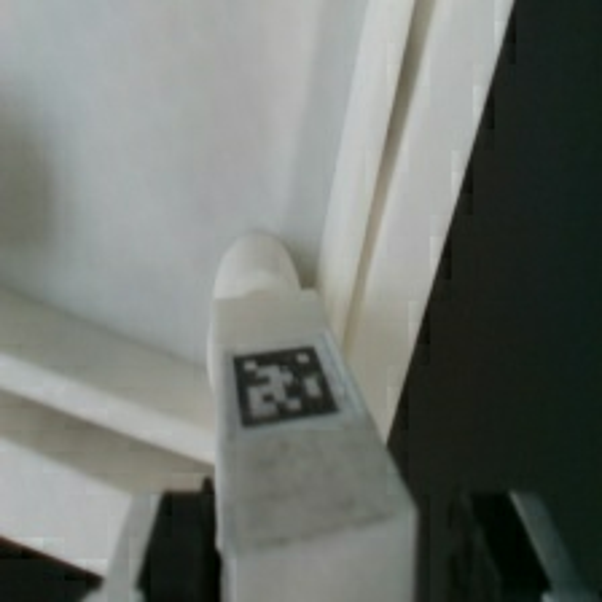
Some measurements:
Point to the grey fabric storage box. grey fabric storage box not found
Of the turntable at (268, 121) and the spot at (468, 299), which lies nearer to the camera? turntable not visible
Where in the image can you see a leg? (291, 431)
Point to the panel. (135, 162)
